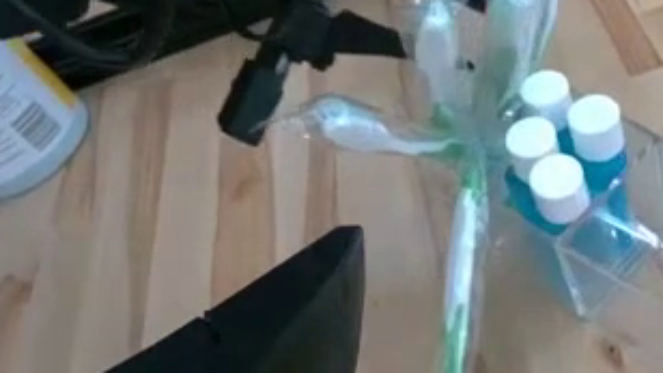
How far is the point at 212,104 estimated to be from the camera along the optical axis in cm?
56.0

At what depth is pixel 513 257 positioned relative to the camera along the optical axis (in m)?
0.369

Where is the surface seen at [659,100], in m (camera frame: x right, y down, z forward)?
(0.194, -0.050, 0.386)

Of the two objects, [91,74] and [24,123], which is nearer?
[24,123]

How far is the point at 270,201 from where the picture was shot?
1.548 feet

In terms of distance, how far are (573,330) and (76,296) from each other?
0.321 meters

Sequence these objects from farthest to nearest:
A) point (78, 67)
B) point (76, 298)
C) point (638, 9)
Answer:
point (78, 67)
point (76, 298)
point (638, 9)

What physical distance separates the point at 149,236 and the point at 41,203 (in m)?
0.117

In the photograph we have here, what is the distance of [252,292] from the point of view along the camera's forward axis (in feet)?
0.282

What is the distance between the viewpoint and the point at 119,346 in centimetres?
45.3

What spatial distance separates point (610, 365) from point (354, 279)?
0.846 feet

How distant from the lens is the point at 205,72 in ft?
1.938

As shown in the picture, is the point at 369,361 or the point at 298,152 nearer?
the point at 369,361

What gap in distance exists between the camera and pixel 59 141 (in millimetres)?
580

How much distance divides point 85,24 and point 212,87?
173mm

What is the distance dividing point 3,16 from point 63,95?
35.1 cm

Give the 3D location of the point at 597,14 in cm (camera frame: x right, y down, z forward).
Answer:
(18.0, -11.7, 44.8)

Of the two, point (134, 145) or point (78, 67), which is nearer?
point (134, 145)

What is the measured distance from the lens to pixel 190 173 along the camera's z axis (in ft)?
1.716

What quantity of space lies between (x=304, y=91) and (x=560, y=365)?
0.929ft

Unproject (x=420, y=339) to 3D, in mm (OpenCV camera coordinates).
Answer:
(47, 79, 365)

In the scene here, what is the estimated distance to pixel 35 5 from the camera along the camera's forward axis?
9.82 inches

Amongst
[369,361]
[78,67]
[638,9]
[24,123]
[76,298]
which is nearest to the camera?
[369,361]
